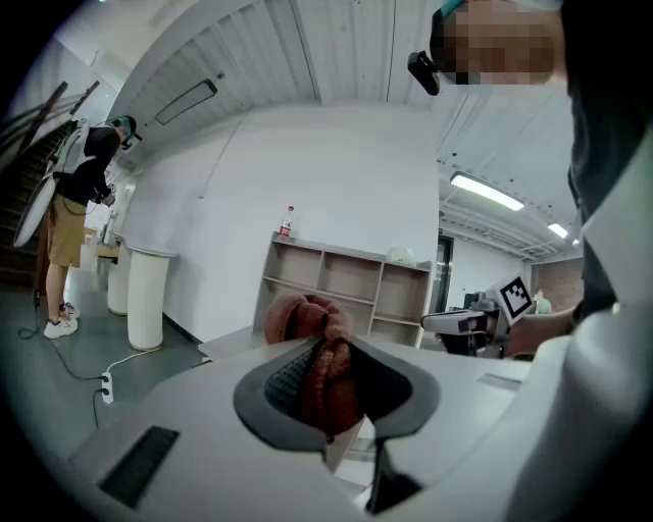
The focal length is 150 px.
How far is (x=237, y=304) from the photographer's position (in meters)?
0.977

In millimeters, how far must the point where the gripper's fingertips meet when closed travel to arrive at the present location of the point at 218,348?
728

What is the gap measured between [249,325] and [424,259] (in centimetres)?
115.8

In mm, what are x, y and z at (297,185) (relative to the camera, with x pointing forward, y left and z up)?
(1026, 225, 536)

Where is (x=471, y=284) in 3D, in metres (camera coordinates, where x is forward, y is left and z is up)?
(2.772, -3.289, -0.580)

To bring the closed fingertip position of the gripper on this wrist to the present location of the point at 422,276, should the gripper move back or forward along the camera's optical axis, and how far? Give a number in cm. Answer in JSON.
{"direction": "forward", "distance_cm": 67.0}

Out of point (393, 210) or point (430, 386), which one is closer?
point (430, 386)

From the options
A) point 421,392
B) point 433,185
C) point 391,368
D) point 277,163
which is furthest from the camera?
point 277,163

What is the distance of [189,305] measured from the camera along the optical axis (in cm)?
104.8

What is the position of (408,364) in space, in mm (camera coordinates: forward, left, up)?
(62, -39, -51)

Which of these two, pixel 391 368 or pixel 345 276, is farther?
pixel 345 276

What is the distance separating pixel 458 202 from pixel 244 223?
3.742 metres

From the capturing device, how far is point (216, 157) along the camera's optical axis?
49.06 inches

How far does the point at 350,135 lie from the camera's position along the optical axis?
1033mm

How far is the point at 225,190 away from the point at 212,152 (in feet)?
2.416

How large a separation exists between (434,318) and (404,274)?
0.679m

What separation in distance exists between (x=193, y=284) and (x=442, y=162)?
3.560 m

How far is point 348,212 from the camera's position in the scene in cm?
94.4

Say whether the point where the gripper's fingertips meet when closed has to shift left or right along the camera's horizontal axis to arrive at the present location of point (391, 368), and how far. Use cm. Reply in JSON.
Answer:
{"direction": "right", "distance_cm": 2.2}

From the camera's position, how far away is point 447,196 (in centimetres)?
246.0

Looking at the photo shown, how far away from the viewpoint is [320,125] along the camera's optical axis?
3.570ft

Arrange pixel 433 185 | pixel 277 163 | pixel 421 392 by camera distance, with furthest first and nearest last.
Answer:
1. pixel 277 163
2. pixel 433 185
3. pixel 421 392

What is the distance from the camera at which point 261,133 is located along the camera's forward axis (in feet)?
3.896

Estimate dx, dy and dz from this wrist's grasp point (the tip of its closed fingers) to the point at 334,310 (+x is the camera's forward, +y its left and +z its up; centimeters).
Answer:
(1.2, 0.4, 1.2)

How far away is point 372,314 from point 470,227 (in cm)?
387.7

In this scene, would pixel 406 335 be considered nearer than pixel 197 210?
Yes

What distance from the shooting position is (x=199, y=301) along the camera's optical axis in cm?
103.4
